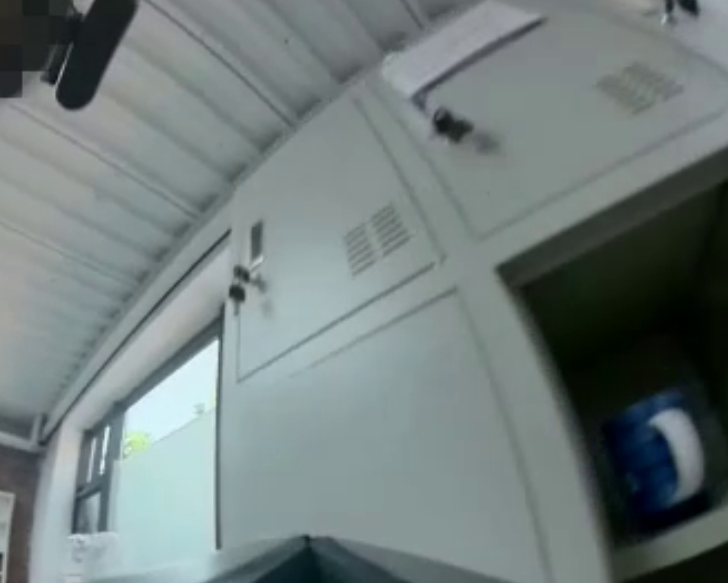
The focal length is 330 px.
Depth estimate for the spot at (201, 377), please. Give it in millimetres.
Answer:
1907 millimetres
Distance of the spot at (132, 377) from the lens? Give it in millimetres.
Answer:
2223 millimetres
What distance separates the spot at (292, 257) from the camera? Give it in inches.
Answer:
16.4 inches
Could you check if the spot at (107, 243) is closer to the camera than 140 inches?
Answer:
Yes
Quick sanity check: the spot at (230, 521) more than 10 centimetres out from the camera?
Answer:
Yes
